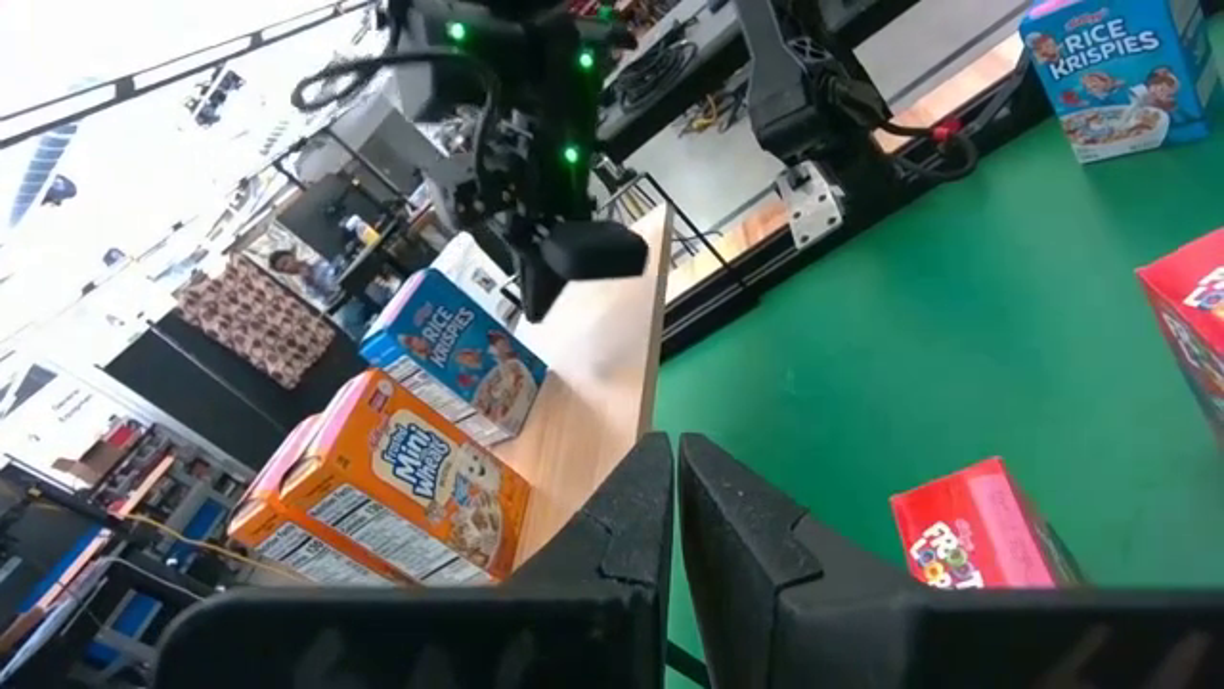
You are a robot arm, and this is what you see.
To get to the orange box at pixel column 396, row 481, does the blue cereal box at pixel column 1119, row 50 need to travel up or down in the frame?
down
Versus the orange box at pixel column 396, row 481, is the blue cereal box at pixel column 1119, row 50 further right or further left in the image?
right
On the image's horizontal axis, does the orange box at pixel column 396, row 481 fall left or right of the red box at pixel column 980, row 542?
left
